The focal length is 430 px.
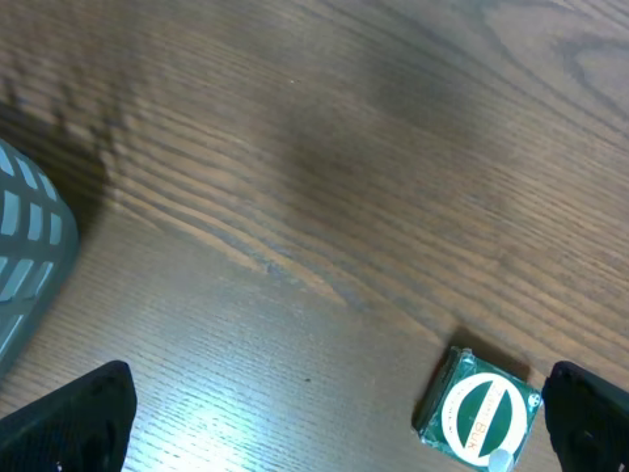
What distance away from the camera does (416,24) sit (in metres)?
0.326

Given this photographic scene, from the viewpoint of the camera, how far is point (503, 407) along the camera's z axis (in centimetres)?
26.3

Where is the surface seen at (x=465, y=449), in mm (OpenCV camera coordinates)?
(94, 133, 259)

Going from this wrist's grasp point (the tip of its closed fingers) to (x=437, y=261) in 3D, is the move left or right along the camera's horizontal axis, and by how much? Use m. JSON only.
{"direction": "right", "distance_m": 0.084}

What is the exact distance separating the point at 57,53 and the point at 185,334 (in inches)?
8.64

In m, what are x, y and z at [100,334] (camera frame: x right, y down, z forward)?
(-0.139, 0.064, 0.283)

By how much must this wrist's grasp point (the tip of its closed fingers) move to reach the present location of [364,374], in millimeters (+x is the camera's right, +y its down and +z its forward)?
(30, 60, 192)

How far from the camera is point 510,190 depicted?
0.310m

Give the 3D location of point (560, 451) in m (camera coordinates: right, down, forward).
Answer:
(0.050, 0.044, 0.084)

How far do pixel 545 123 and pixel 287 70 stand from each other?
7.95 inches

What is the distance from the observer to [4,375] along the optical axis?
275mm

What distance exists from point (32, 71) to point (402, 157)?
0.269 meters

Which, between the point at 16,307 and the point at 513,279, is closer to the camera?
the point at 16,307

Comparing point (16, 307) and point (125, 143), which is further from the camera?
point (125, 143)

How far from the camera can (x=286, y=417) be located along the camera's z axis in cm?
28.0

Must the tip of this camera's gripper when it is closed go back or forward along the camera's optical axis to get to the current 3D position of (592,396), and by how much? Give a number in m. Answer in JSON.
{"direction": "back", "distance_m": 0.021}

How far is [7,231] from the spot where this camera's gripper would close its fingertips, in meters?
0.175

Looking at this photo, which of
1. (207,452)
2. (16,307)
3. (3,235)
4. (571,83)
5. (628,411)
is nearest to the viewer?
(628,411)

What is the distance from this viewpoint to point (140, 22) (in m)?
0.315

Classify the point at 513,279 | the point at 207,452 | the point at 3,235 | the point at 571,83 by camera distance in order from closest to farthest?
1. the point at 3,235
2. the point at 207,452
3. the point at 513,279
4. the point at 571,83

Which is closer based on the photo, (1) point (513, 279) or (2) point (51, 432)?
(2) point (51, 432)

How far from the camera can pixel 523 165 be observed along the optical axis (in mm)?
313

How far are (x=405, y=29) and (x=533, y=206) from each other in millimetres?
167

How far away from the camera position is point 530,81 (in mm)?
324

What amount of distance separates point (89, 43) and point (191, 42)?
0.072 meters

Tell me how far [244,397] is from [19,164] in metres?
0.186

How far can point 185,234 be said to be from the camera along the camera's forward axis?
0.295 meters
